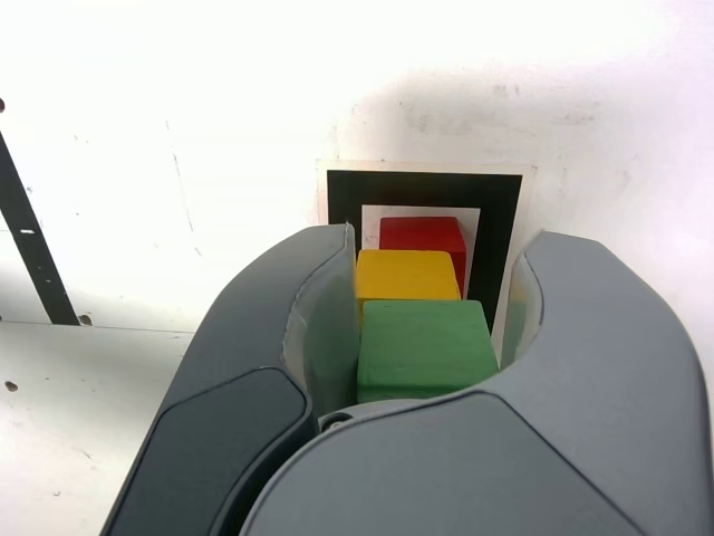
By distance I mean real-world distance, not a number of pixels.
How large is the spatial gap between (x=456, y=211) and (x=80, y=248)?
218mm

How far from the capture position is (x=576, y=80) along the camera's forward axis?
0.628 ft

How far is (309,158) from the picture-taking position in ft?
0.715

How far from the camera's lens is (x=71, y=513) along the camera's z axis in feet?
1.329

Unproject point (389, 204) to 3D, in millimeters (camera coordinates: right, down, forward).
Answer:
(19, -33, 227)

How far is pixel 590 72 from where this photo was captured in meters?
0.189

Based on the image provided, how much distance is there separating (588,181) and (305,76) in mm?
146

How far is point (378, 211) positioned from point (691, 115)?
0.488 feet

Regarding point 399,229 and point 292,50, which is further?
point 399,229

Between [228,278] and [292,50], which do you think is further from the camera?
[228,278]

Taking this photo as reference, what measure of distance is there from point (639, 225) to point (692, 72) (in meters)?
0.072

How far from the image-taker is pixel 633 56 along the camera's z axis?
0.185m

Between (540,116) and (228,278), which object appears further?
(228,278)

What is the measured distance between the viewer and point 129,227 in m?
0.246

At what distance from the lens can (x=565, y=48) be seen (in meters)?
0.185

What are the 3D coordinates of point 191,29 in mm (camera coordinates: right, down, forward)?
(-73, -107, 193)

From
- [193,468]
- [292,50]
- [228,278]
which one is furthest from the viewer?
[228,278]

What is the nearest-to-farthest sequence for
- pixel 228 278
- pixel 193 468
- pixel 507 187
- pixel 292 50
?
pixel 193 468
pixel 292 50
pixel 507 187
pixel 228 278

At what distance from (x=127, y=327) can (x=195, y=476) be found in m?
0.256

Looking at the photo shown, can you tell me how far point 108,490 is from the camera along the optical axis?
38.1 cm

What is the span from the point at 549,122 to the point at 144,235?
22.1cm

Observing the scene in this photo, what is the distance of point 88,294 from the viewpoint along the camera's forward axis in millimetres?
272

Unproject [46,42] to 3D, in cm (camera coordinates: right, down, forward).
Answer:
(-14.3, -10.5, 20.1)
